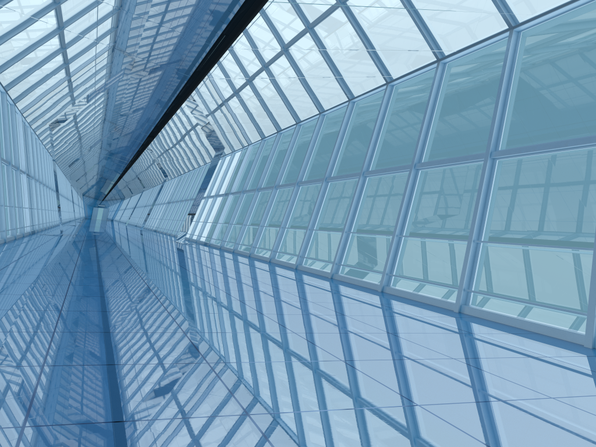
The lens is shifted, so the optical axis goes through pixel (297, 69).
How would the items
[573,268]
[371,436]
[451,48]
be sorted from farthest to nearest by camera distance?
1. [573,268]
2. [451,48]
3. [371,436]

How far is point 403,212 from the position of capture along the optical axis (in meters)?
9.03

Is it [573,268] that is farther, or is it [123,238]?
[573,268]

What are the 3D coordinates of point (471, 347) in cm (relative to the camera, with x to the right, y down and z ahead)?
(158, 253, 449)

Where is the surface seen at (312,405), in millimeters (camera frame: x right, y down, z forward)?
(80, 1815, 2667)

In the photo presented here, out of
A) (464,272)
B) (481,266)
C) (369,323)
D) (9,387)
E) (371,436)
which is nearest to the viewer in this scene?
(371,436)

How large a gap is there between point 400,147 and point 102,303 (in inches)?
1480

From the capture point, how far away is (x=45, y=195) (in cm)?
1961

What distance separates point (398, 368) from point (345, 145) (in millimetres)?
34397

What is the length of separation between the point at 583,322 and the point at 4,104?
166ft

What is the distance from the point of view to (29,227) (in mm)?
18695

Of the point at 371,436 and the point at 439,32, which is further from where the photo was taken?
the point at 439,32

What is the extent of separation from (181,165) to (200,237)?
9.13 m

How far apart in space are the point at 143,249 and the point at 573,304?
45139mm

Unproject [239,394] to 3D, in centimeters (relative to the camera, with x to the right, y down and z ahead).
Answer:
(-33, 181, 274)

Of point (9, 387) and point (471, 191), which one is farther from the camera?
point (471, 191)

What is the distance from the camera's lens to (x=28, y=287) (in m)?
5.92

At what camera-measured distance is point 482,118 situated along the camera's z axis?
47551 mm

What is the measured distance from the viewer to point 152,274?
330 inches

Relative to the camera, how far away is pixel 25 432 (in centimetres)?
207

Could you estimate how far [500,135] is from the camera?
7718mm

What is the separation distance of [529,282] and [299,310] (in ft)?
153

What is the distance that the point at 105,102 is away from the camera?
13.7 meters
